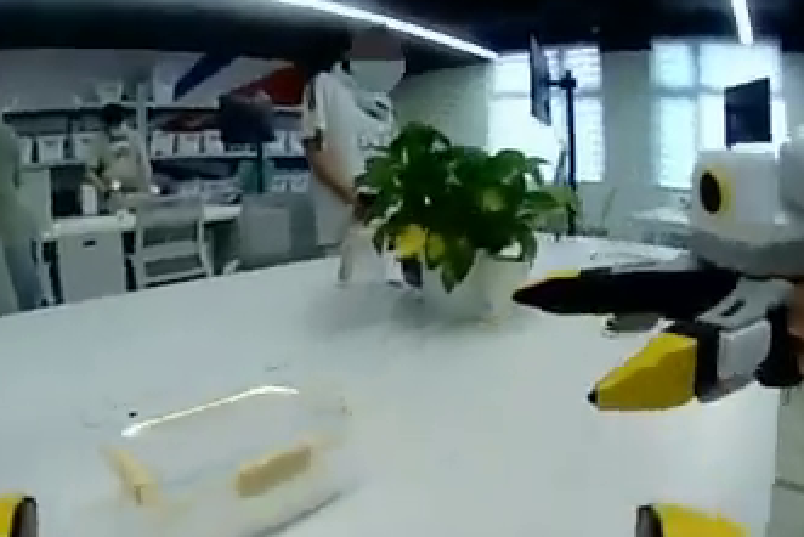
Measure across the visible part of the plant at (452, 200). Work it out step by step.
Physical size ≈ 31.7 cm
Opposite edges: (377, 156), (536, 250)
Apparent size = √((536 − 377)² + (250 − 156)²) = 185 px
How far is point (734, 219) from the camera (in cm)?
20.7
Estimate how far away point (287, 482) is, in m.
0.356
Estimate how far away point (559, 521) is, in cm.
33.7
